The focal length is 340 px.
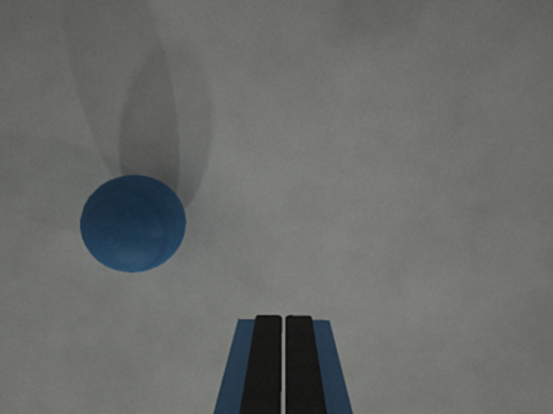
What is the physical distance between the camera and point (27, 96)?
163 millimetres

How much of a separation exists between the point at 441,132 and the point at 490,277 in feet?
0.254

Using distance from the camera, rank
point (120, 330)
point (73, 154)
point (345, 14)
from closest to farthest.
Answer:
1. point (345, 14)
2. point (73, 154)
3. point (120, 330)

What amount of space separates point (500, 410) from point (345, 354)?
0.091 meters

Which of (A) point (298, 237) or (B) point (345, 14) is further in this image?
(A) point (298, 237)

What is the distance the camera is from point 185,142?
164 mm

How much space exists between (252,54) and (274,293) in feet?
0.383

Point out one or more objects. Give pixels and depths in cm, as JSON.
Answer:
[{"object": "ball", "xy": [133, 223], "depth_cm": 13.1}]

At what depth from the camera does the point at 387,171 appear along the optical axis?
16.1 cm

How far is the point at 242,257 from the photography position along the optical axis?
17.6 centimetres

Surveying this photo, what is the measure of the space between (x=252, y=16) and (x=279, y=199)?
82 millimetres

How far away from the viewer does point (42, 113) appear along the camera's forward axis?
0.539 feet

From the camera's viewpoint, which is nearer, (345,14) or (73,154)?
(345,14)

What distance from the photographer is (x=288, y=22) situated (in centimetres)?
14.9

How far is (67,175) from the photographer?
171 millimetres

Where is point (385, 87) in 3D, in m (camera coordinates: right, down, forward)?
(0.048, -0.053, 0.153)

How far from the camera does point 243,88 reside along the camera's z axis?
0.156m

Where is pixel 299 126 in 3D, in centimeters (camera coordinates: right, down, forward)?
(1.1, -3.7, 15.9)
